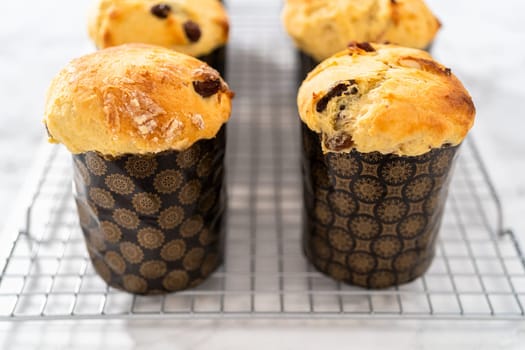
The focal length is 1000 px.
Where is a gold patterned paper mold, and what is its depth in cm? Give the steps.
Pixel: (153, 216)
Opposite edges: (87, 244), (223, 188)
Size in the image = √((223 − 87)² + (244 − 188)²) = 147 px
Actual size ≈ 7.6 cm
Depth = focal length × actual size ÷ size in the image = 1000 × 7.6 ÷ 147 = 51.7 cm
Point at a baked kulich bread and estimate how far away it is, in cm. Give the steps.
Pixel: (145, 164)
Opposite edges: (125, 46), (169, 292)
Size in the image = √((169 − 125)² + (292 − 46)²) = 250 px
Actual size ≈ 12.5 cm
Depth = focal length × actual size ÷ size in the image = 1000 × 12.5 ÷ 250 = 50.0 cm
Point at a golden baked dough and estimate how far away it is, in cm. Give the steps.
Pixel: (136, 102)
Opposite edges: (46, 106), (232, 96)
Size in the image = √((232 − 46)² + (106 − 96)²) = 186 px
Actual size ≈ 9.1 cm
Depth = focal length × actual size ÷ size in the image = 1000 × 9.1 ÷ 186 = 48.9 cm
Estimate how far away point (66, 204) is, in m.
0.614
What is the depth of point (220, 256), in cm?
56.3
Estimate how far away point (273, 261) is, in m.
0.570
